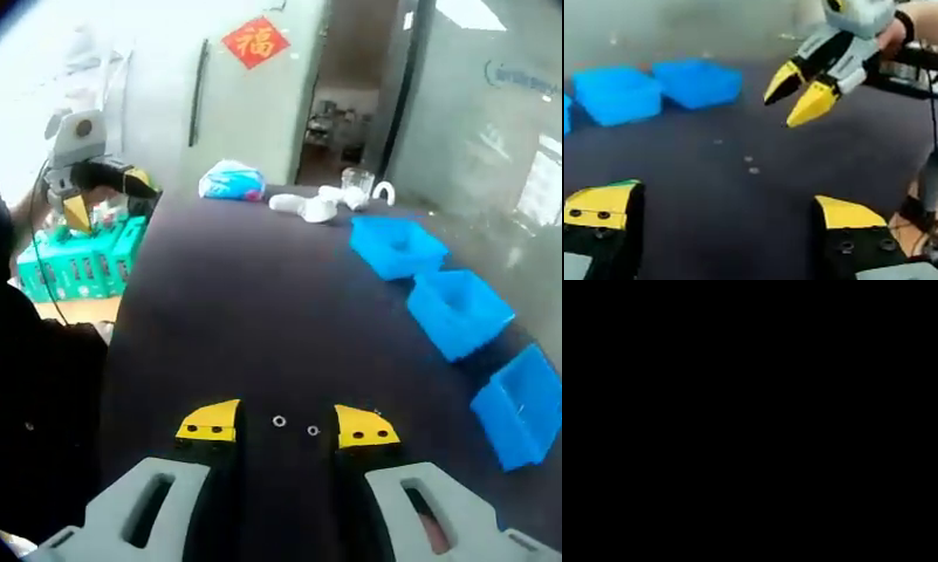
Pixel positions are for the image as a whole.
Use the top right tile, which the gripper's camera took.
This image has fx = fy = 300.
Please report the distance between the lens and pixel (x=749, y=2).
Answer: 96.9 centimetres.
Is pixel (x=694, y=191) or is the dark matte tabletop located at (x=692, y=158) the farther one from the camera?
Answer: The dark matte tabletop located at (x=692, y=158).
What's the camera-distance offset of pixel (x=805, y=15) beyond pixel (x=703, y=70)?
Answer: 60.7 centimetres.
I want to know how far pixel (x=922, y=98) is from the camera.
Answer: 66.7 centimetres.
